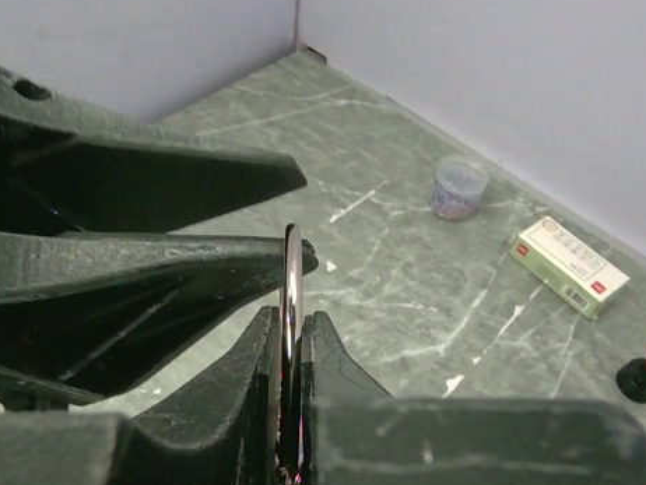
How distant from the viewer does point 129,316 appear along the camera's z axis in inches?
5.71

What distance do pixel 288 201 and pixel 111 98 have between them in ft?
0.868

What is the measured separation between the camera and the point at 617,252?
658mm

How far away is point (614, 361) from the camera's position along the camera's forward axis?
0.557 meters

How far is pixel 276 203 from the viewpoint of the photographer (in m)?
0.659

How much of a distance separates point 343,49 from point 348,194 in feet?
0.934

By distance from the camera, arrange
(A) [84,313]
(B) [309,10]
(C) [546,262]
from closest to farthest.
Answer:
(A) [84,313] < (C) [546,262] < (B) [309,10]

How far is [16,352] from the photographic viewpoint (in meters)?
0.133

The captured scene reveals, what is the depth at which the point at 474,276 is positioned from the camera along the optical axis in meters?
0.614

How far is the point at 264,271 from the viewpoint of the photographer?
15.9 cm

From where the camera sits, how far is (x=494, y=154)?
29.50 inches

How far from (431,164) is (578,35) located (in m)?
0.222

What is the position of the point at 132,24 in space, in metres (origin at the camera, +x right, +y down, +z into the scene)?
(-0.227, -0.259, 0.653)

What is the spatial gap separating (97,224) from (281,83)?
0.671 meters

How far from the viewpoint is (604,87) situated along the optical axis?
599 millimetres

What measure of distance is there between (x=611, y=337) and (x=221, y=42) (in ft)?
2.046

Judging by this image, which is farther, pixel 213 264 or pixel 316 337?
pixel 213 264

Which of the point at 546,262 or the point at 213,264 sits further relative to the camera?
the point at 546,262

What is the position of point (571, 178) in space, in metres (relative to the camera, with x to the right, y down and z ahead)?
(0.310, -0.080, 0.688)

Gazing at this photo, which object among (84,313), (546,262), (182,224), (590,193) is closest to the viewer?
(84,313)

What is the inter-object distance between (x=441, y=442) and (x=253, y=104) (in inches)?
30.67

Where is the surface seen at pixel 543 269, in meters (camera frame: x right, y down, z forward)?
(0.241, 0.029, 0.603)

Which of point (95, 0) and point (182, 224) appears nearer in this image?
point (182, 224)
